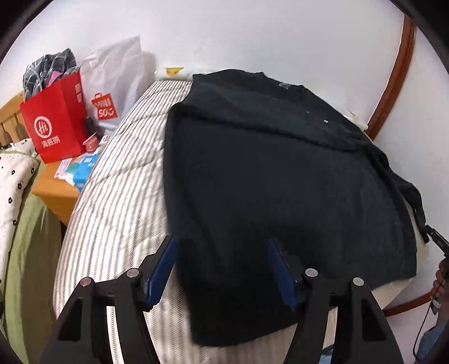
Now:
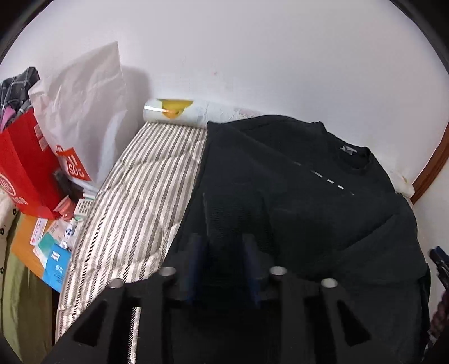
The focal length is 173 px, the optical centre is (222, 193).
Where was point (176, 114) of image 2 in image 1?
[175, 73]
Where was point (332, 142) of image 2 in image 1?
[272, 82]
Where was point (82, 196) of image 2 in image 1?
[104, 134]
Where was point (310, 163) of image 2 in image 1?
[253, 90]
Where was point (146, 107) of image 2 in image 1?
[156, 72]
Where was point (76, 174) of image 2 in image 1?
[105, 115]
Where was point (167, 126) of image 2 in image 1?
[169, 81]
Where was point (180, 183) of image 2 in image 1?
[180, 96]
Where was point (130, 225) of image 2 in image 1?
[157, 106]
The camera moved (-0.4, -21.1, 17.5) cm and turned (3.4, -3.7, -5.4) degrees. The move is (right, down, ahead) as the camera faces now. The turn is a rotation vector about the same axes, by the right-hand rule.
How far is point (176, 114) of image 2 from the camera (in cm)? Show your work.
Match in image 1: (175, 73)
Lens distortion: too large to triangulate
Estimated depth ≈ 26.4 cm
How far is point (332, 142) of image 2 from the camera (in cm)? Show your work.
Match in image 1: (272, 82)
Lens distortion: too large to triangulate
Estimated depth ≈ 28.5 cm
